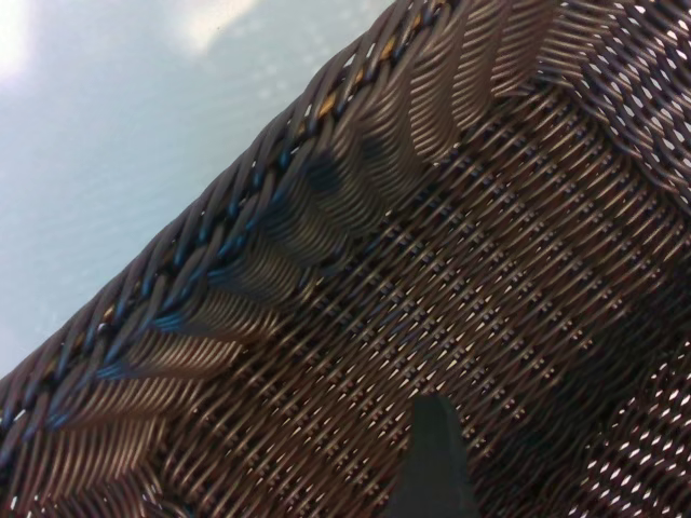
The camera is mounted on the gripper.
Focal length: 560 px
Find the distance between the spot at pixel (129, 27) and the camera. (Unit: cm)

about 27.2 cm

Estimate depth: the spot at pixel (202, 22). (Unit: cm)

about 27.5 cm

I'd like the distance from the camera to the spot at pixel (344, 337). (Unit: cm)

about 26.8 cm

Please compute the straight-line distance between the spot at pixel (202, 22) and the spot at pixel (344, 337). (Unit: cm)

about 16.9 cm

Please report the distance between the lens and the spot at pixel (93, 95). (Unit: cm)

about 27.1 cm

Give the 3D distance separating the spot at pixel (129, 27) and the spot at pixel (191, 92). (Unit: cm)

about 4.3 cm

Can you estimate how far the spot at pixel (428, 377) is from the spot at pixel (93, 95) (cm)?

about 21.1 cm

